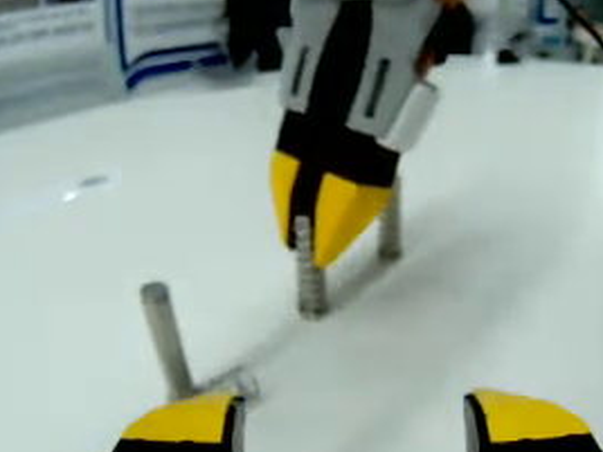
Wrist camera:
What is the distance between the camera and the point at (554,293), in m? 0.243
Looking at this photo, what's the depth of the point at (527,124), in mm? 608
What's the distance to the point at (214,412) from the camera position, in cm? 10.0
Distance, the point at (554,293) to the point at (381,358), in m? 0.112
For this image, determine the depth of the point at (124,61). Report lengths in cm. 214.6
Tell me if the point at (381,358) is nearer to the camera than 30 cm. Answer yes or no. Yes
